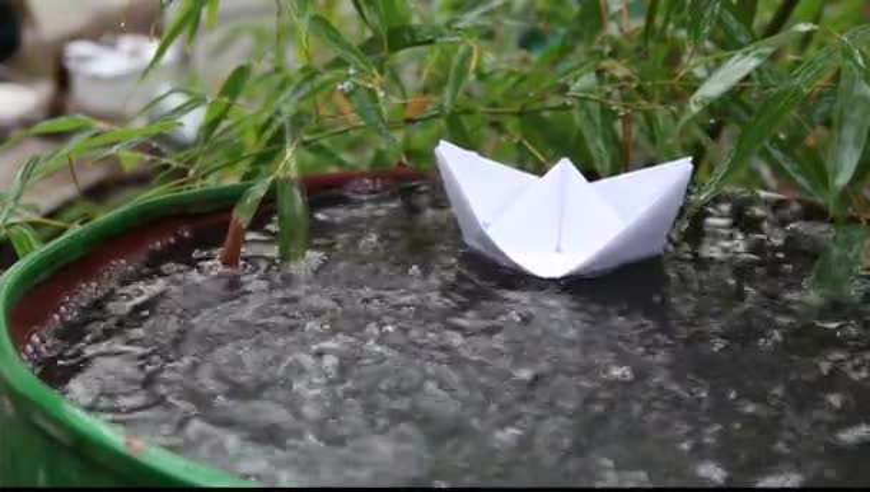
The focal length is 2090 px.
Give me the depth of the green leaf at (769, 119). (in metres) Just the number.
1.4
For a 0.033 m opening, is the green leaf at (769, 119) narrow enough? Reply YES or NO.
YES
